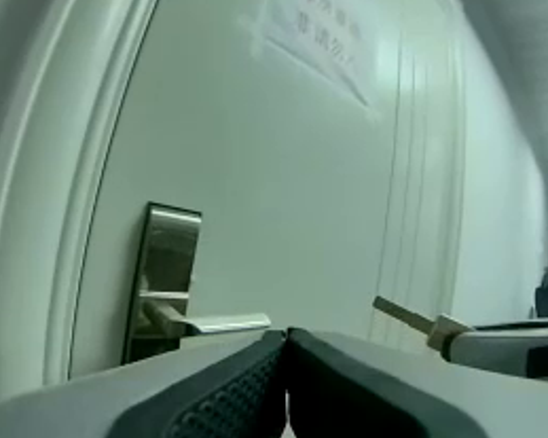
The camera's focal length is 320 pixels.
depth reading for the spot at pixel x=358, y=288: 25 inches
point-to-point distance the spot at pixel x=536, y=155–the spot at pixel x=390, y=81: 98 inches
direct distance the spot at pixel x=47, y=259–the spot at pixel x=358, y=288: 21 inches
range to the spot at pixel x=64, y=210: 12 inches
